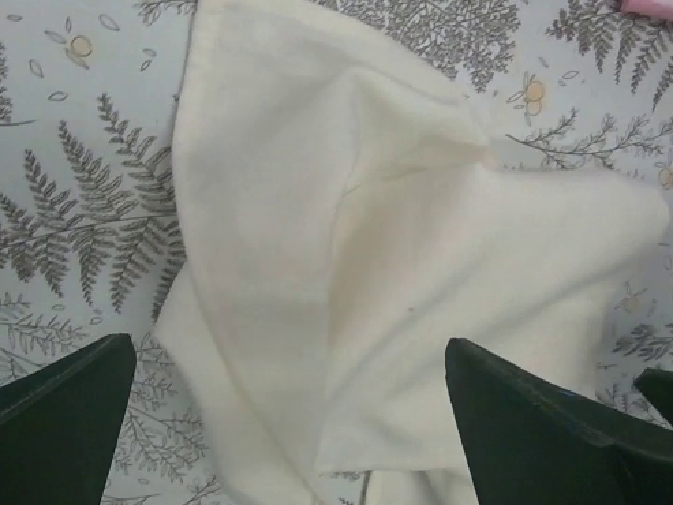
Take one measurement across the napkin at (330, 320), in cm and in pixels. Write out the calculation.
Physical size ≈ 21.0 cm
Opposite edges: (239, 502), (451, 82)
Size in the image = sqrt((451 - 239)^2 + (502 - 82)^2) = 470 px
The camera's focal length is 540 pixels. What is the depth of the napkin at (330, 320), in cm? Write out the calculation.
Distance from the camera = focal length * physical size / size in the image = 540 * 21.0 / 470 = 24.1 cm
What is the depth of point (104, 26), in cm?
20.7
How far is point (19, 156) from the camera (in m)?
0.212
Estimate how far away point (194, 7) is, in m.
0.214
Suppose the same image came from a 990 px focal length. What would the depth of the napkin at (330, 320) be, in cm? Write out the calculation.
Distance from the camera = focal length * physical size / size in the image = 990 * 21.0 / 470 = 44.2 cm
